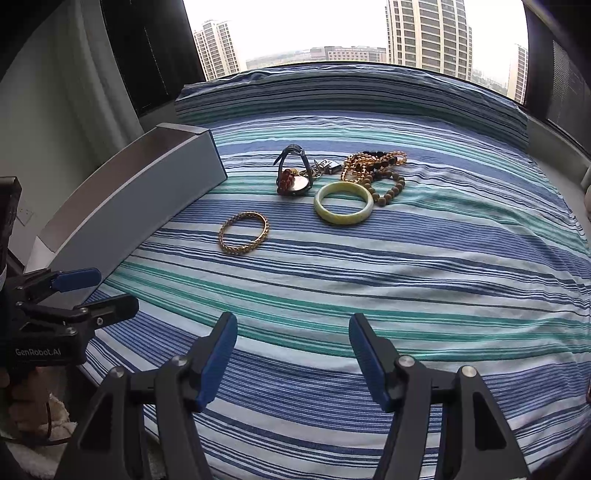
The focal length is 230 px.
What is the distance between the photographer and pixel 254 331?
0.663 ft

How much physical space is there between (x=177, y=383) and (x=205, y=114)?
0.799 meters

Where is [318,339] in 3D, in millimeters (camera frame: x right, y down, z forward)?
(22, 74, 189)

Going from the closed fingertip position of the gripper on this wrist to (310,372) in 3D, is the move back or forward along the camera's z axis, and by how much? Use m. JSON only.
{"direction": "forward", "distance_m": 0.043}

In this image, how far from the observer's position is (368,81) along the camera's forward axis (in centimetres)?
44.2

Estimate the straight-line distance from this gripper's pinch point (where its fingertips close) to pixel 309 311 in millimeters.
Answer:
81

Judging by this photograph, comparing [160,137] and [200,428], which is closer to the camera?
[200,428]

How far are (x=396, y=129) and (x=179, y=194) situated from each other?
0.463m

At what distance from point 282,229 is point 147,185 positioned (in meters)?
0.210

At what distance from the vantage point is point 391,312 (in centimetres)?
19.2

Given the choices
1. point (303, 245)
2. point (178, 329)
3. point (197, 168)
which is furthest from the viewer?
point (197, 168)

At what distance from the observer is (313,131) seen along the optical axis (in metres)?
0.441

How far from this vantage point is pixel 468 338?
0.515 ft

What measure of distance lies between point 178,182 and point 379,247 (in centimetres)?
29.9

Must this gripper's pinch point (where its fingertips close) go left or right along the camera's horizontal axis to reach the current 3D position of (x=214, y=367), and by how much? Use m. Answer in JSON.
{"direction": "left", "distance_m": 0.033}

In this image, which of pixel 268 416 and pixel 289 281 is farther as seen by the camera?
pixel 289 281

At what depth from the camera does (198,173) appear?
324 millimetres

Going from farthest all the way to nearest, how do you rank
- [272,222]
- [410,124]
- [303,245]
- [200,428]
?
1. [410,124]
2. [272,222]
3. [303,245]
4. [200,428]

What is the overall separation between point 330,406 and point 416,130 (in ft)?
1.767

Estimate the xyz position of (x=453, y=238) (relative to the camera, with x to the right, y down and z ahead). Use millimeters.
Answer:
(196, -21, 226)

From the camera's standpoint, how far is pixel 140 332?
21.5cm

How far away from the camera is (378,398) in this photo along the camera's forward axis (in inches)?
2.70

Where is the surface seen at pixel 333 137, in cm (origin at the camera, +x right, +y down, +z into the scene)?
(8.2, -23.9, 41.0)

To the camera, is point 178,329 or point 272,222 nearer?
point 178,329

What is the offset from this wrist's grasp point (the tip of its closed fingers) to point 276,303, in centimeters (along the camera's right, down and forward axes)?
(-1.7, 1.0, 8.8)

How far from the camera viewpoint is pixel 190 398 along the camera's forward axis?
2.41 inches

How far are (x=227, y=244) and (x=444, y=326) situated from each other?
0.850ft
